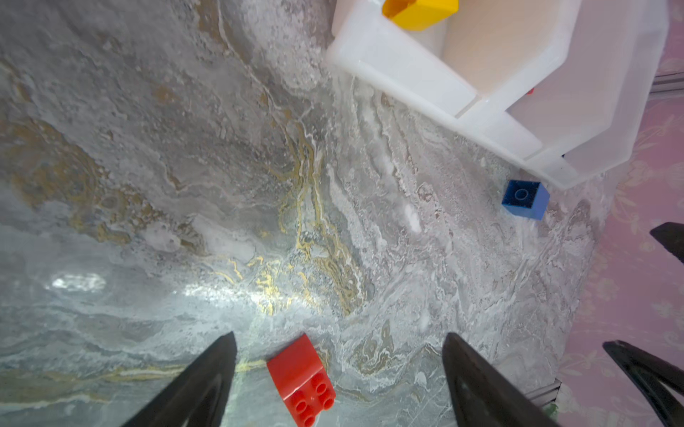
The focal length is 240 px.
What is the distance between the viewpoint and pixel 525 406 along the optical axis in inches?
2.37

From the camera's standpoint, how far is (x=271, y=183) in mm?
147

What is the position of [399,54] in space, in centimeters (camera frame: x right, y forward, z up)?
(3.3, 13.0, 7.8)

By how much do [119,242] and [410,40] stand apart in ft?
0.569

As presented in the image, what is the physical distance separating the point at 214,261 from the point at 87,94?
0.089 meters

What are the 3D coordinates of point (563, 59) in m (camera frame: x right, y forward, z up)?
(0.134, 0.143, 0.083)

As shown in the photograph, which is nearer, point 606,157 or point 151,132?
point 151,132

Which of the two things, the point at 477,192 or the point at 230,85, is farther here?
the point at 477,192

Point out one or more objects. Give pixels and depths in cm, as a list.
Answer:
- loose red lego (301, 374): 16.3 cm
- loose blue lego (525, 200): 28.4 cm

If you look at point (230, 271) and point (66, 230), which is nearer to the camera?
point (66, 230)

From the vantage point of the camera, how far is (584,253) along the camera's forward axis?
20.68 inches

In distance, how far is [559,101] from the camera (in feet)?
0.728

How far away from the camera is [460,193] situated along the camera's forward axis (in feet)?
0.818

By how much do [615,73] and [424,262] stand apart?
0.213 meters

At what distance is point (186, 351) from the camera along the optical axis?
13.8 cm

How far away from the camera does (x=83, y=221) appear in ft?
0.351

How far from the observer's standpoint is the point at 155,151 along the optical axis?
11.6cm

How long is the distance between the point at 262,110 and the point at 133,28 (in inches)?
2.37
